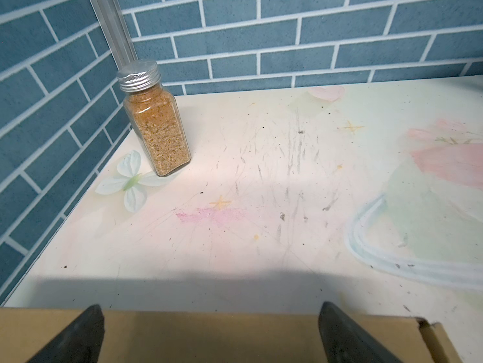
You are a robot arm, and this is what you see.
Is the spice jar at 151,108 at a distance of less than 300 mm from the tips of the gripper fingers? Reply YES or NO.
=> YES.
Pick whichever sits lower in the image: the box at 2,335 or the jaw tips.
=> The box at 2,335.
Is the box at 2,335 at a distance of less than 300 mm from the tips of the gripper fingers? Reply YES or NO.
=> YES.
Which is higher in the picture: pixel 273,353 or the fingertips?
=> The fingertips.
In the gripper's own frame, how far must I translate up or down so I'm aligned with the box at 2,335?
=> Down by 48 mm.
